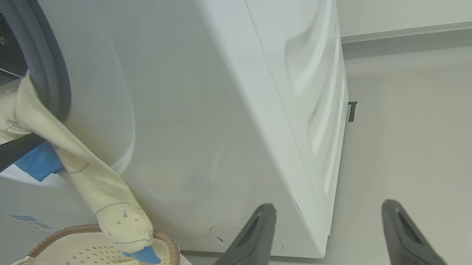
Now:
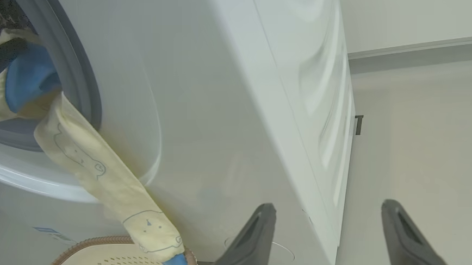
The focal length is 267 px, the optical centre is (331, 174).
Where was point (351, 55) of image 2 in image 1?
[345, 38]
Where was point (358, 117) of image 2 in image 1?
[351, 103]
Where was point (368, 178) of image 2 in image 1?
[361, 166]
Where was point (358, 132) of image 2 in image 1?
[351, 119]
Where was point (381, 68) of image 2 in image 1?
[376, 54]
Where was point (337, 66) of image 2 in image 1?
[329, 47]
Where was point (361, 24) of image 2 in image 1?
[355, 6]
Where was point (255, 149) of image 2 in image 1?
[235, 129]
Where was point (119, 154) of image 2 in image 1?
[93, 136]
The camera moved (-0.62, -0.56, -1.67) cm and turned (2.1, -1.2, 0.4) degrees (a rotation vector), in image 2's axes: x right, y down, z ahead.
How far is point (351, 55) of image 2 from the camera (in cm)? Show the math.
In image 1: (345, 38)
Lens distortion: small
Corrected for the turn = (345, 38) rotated by (-2.1, 1.2, -0.4) degrees = (349, 50)
Parallax in y = 50 - 55 = -5 px, too small to triangulate
Estimated depth: about 76.3 cm
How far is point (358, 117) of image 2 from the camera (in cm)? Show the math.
In image 1: (351, 103)
Lens distortion: small
Corrected for the turn = (351, 103) rotated by (-2.1, 1.2, -0.4) degrees = (356, 113)
Parallax in y = 113 - 117 = -4 px, too small to triangulate
Estimated depth: about 72.8 cm
